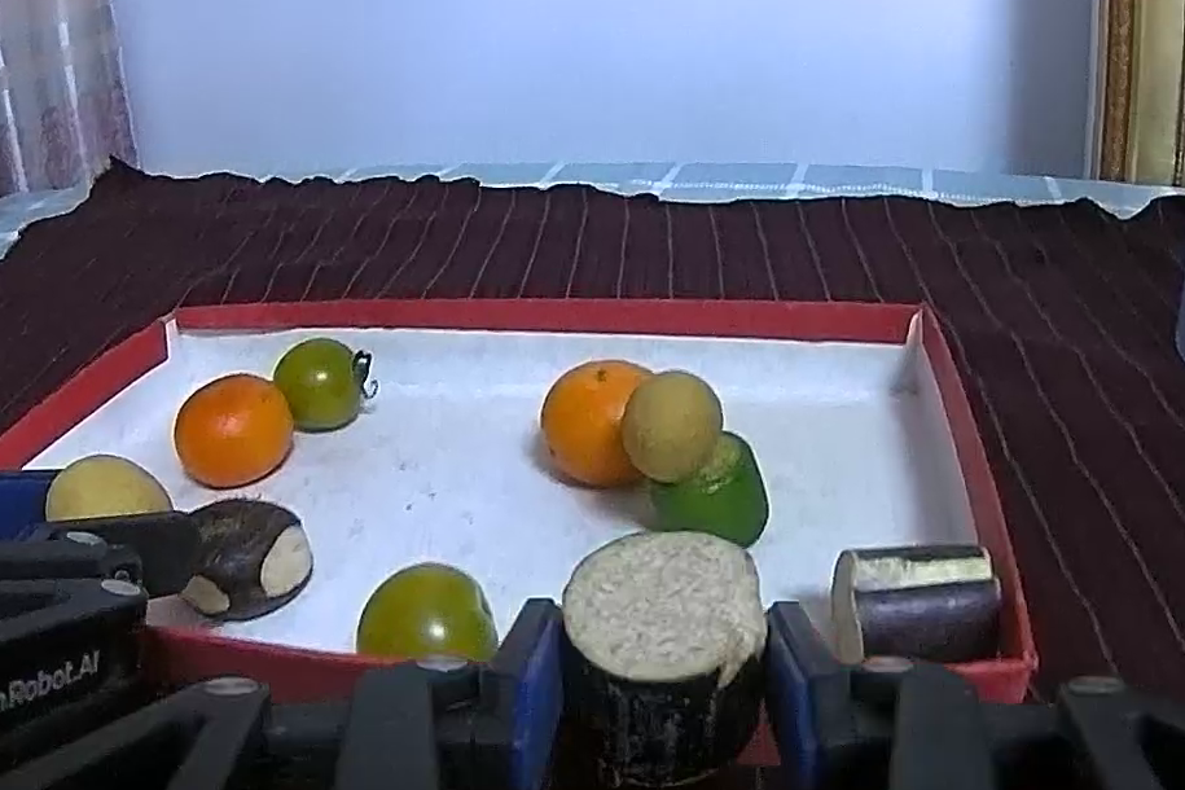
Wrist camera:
1. Looking at this photo directly, which side of the picture is the green tomato near (324, 383) on, right or left?
left
2. Using pixel coordinates with the origin at the top-left corner, does the green tomato near (324, 383) have a smaller x value than the bright green fruit near (716, 491)?
yes
